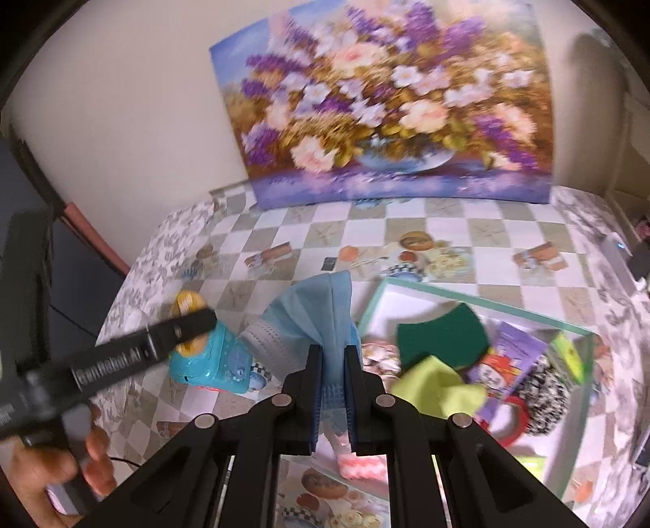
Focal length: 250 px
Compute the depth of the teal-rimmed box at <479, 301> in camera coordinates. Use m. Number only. 0.244
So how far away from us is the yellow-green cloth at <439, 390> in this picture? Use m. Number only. 0.180
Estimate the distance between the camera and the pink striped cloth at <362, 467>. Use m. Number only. 0.197
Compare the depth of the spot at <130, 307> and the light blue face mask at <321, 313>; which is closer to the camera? light blue face mask at <321, 313>
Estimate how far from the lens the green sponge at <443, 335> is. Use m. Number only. 0.234
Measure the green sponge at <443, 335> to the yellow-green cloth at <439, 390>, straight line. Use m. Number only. 0.070
